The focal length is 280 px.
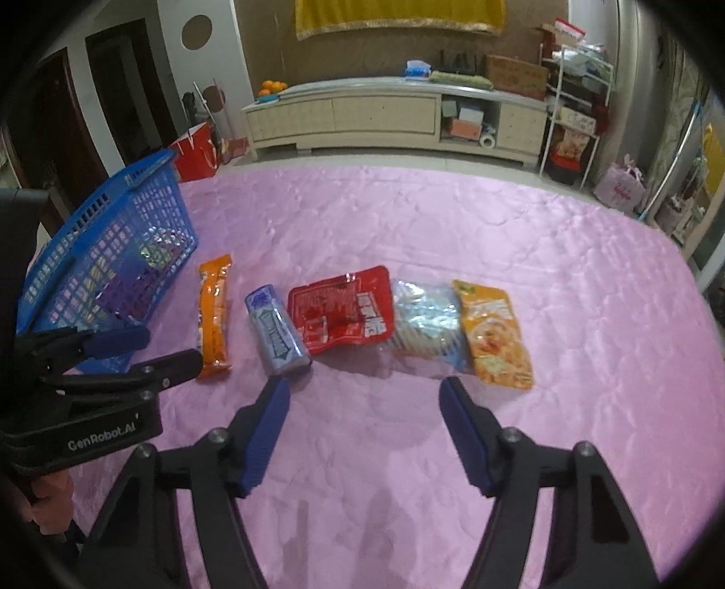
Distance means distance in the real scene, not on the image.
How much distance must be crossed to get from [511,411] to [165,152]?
41.0 centimetres

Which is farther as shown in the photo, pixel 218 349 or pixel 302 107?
pixel 302 107

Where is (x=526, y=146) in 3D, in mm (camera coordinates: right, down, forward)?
(867, -862, 1110)

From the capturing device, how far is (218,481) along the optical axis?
54 millimetres

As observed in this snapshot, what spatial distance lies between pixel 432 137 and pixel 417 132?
0.084 meters

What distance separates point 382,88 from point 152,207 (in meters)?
1.322

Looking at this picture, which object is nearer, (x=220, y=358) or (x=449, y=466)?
(x=449, y=466)

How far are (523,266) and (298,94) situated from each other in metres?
1.477

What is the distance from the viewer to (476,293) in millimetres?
200

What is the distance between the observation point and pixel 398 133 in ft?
4.068

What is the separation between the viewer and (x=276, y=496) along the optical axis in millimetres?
140

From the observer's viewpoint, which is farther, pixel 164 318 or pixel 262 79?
pixel 262 79

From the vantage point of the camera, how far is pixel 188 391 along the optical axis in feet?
0.607

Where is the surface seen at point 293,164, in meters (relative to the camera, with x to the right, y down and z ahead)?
(-0.388, -0.786, 1.346)

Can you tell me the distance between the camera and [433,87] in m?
0.991

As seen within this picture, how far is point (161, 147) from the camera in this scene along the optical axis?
2.407m

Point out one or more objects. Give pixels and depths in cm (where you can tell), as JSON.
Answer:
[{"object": "pink quilted cloth", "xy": [453, 218], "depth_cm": 28.4}, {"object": "orange-yellow pouch", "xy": [496, 335], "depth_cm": 17.4}, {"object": "red pouch", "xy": [345, 313], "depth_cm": 20.0}, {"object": "clear bluish bag", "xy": [426, 322]}, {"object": "orange bar pack", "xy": [214, 322], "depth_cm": 19.4}, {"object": "long cream cabinet", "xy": [390, 118], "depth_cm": 117.8}]

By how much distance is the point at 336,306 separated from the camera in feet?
0.674
